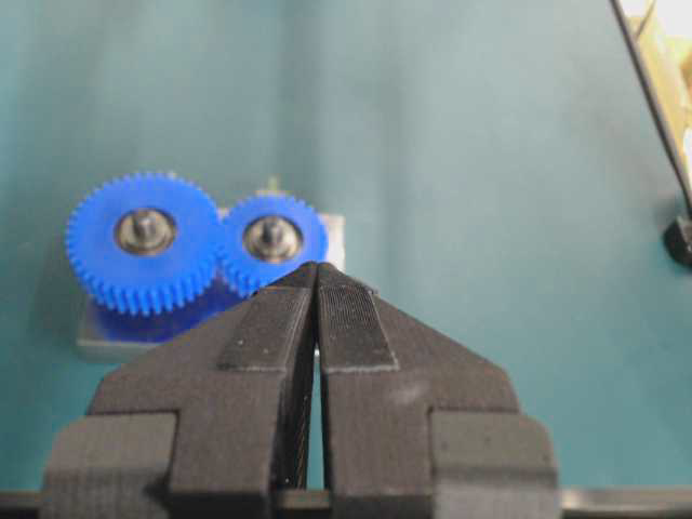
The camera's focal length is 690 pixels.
Comparing the point at (135, 210) with the point at (465, 17), the object at greater depth is the point at (465, 17).
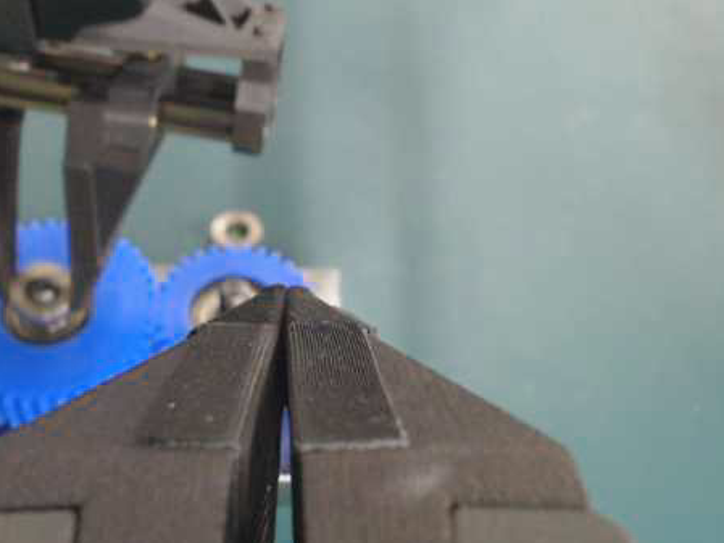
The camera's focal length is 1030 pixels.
Comparing the point at (91, 377) with the point at (624, 327), the object at greater depth is the point at (624, 327).
